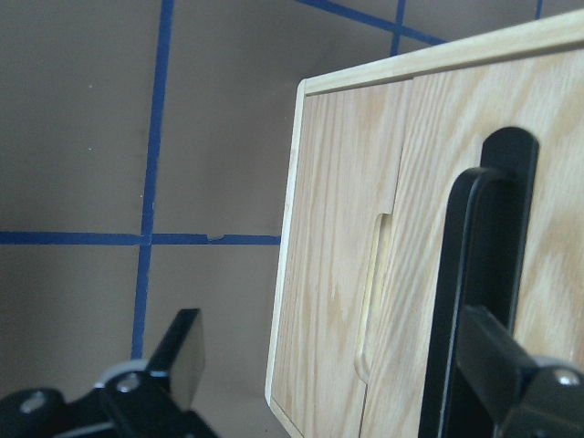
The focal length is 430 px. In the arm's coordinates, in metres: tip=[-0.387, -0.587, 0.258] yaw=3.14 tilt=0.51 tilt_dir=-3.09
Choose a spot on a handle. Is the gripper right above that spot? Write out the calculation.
Handle: at (489, 200)
Going straight down, the gripper lands at: (178, 218)
Offset right in the image ~ 0.095 m
Offset up in the image ~ 0.037 m
Image right, in the arm's axes = (cos(yaw), sin(yaw)) = (cos(3.14), sin(3.14)) = (-1.000, 0.002)
Image up, in the arm's axes = (-sin(yaw), cos(yaw)) = (-0.002, -1.000)
Move = offset right * image right + offset up * image up = 0.095 * (-1.000, 0.002) + 0.037 * (-0.002, -1.000) = (-0.095, -0.037) m
Goal = tip + move = (-0.387, -0.587) + (-0.095, -0.037) = (-0.482, -0.624) m
Distance to move = sqrt((-0.095)**2 + (-0.037)**2) = 0.102 m
Lined up (within 0.02 m)? 0.102 >= 0.02, so no
